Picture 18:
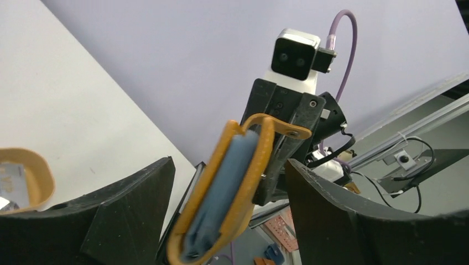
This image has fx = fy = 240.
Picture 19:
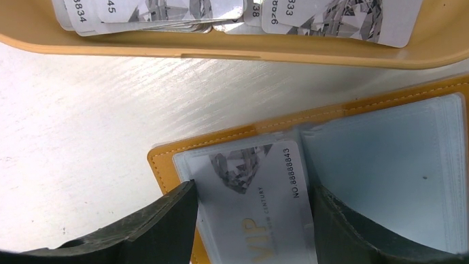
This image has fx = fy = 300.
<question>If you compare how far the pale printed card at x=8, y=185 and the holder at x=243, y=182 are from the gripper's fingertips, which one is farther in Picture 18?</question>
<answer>The pale printed card.</answer>
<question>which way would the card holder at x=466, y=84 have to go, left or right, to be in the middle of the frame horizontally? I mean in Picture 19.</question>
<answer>Left.</answer>
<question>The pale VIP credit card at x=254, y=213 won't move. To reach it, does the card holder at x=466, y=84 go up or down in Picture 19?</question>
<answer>Down.</answer>
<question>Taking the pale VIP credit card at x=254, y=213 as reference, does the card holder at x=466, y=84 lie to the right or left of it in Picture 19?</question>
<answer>Right.</answer>
